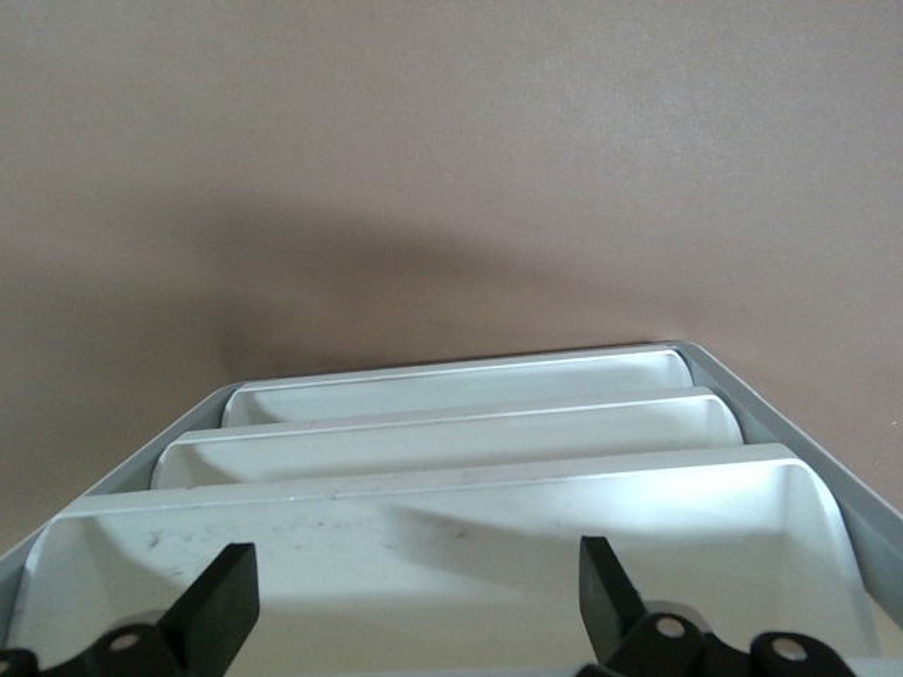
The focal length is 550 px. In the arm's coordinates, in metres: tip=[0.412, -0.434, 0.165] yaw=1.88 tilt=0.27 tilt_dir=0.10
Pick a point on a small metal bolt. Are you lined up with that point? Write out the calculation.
Small metal bolt: at (785, 648)
Going straight down, the gripper lands at: (427, 515)
Gap right in the picture ≈ 0.072 m
Gap up in the picture ≈ 0.032 m (measured in the arm's xy plane; from this camera angle, the point appears below the landing spot)
Picture right, in the arm's axes = (cos(yaw), sin(yaw)) = (cos(1.88), sin(1.88)) = (-0.304, 0.953)
Picture up, in the arm's axes = (-sin(yaw), cos(yaw)) = (-0.953, -0.304)
Move = gap right × picture right + gap up × picture up = 0.072 × (-0.304, 0.953) + 0.032 × (-0.953, -0.304) = (-0.052, 0.059) m
New position = tip + move = (0.412, -0.434) + (-0.052, 0.059) = (0.360, -0.375) m
Distance to move = √((-0.052)² + 0.059²) = 0.079 m
Lined up (within 0.02 m)? 0.079 ≥ 0.02, so no
